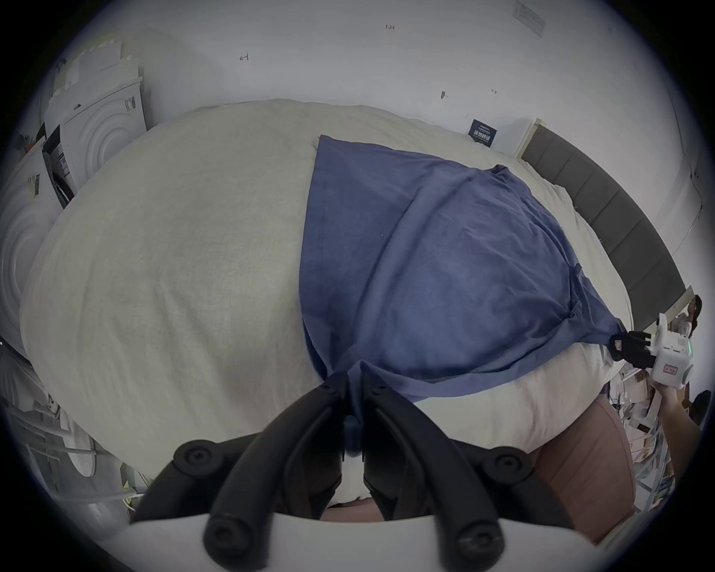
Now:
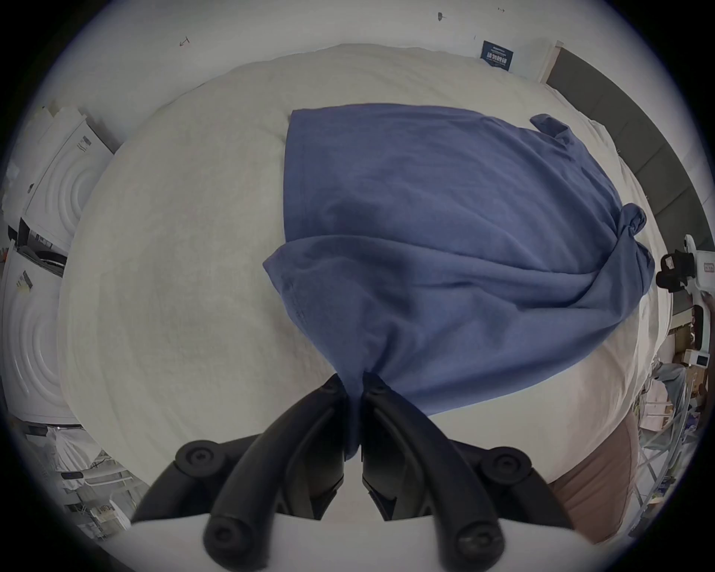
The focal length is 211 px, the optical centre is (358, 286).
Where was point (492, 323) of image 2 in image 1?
[446, 261]
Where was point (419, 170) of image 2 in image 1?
[401, 183]
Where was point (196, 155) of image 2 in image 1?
[246, 144]
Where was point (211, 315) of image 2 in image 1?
[245, 221]
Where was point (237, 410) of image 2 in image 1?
[240, 282]
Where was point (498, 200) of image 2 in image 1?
[451, 207]
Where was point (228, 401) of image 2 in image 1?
[235, 275]
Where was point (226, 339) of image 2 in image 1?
[252, 235]
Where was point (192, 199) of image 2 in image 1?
[242, 165]
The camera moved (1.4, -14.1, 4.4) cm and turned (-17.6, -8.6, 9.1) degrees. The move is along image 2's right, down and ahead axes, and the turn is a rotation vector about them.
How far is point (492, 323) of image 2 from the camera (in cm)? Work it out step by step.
Same point in image 1: (446, 261)
Lens distortion: too large to triangulate
Depth by eye ≈ 14.5 cm
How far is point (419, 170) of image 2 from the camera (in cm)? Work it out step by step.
Same point in image 1: (401, 183)
Lens distortion: too large to triangulate
Depth by eye ≈ 18.2 cm
